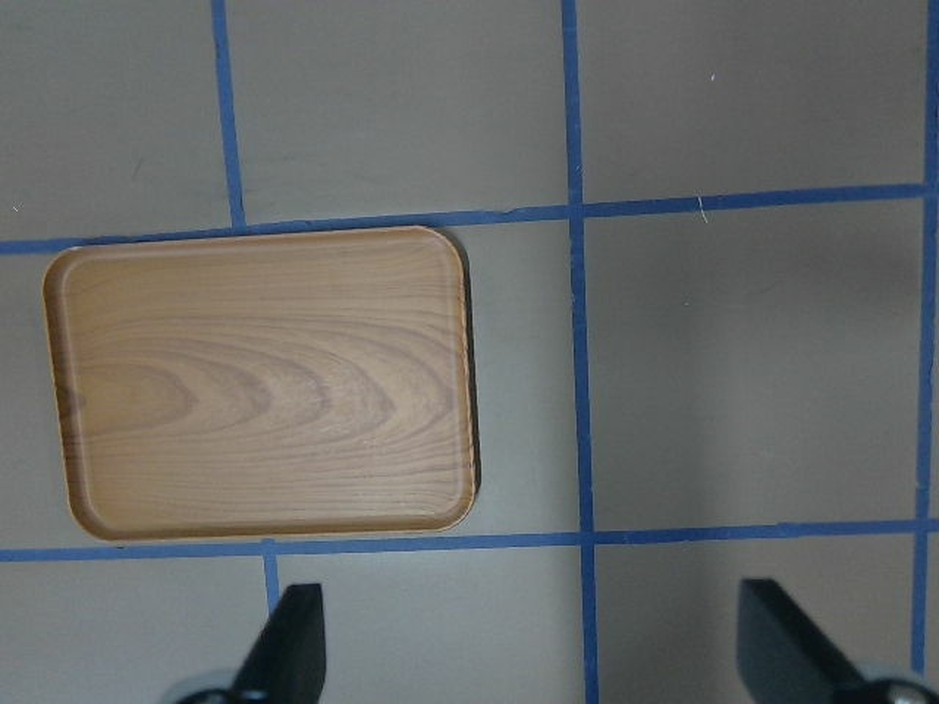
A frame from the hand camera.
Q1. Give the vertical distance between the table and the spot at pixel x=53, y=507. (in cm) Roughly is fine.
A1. 0 cm

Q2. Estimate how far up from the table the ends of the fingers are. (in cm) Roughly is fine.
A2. 34 cm

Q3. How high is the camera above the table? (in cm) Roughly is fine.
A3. 49 cm

